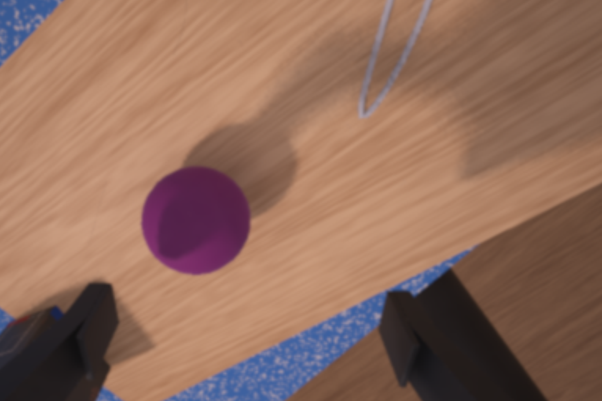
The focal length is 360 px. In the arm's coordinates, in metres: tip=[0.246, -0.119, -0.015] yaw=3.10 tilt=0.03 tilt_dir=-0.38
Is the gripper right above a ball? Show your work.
Ball: at (195, 220)
Going straight down, the gripper lands at: (256, 212)
Gap right in the picture ≈ -0.026 m
Gap up in the picture ≈ 0.024 m, after correcting for the viewing angle (in raw pixels, the point is below the landing spot)
Picture right, in the arm's axes = (cos(yaw), sin(yaw)) = (cos(3.10), sin(3.10)) = (-0.999, 0.042)
Picture up, in the arm's axes = (-sin(yaw), cos(yaw)) = (-0.042, -0.999)
Move = gap right × picture right + gap up × picture up = -0.026 × (-0.999, 0.042) + 0.024 × (-0.042, -0.999) = (0.025, -0.025) m
New position = tip + move = (0.246, -0.119) + (0.025, -0.025) = (0.271, -0.144) m
Length of the move = √(0.025² + (-0.025)²) = 0.035 m
Lined up (within 0.02 m)? 0.035 ≥ 0.02, so no
